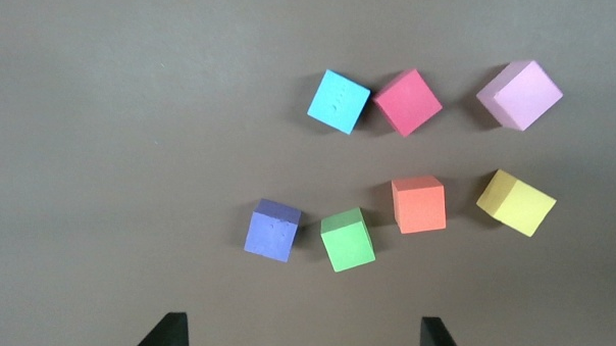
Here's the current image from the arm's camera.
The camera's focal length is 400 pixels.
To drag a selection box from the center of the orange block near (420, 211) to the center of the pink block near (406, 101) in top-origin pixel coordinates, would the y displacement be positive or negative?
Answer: negative
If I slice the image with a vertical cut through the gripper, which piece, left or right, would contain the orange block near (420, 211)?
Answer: right
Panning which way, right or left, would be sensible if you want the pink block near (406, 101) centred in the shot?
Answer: right
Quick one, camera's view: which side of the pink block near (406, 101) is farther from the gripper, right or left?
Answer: right
